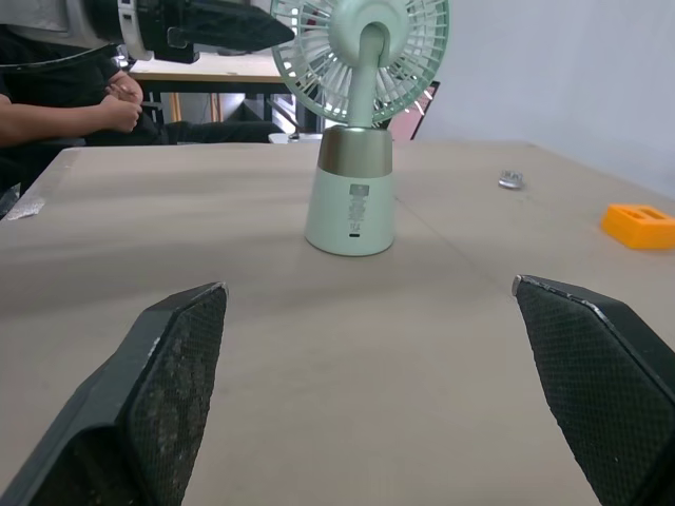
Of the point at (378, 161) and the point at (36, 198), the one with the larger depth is the point at (36, 198).
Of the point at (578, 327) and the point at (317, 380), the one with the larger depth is the point at (317, 380).
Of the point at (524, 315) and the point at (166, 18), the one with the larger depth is the point at (166, 18).
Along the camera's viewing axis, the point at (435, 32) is 0.309m out.
